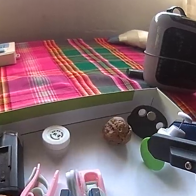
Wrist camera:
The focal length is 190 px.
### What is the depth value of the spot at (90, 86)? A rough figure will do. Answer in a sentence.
Relative to the camera, the spot at (90, 86) sits at a depth of 30 cm.

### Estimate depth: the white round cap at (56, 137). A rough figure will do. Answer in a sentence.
Looking through the camera, the white round cap at (56, 137) is about 17 cm away.

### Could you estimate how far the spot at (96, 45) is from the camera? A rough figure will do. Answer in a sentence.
The depth of the spot at (96, 45) is 49 cm.

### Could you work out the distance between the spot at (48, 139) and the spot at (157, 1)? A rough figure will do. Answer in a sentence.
The 3D distance between the spot at (48, 139) and the spot at (157, 1) comes to 62 cm.

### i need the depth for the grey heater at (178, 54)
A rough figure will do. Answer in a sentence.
In camera coordinates, the grey heater at (178, 54) has a depth of 28 cm.

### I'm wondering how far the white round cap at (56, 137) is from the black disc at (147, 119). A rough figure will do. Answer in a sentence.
The actual distance between the black disc at (147, 119) and the white round cap at (56, 137) is close to 10 cm.

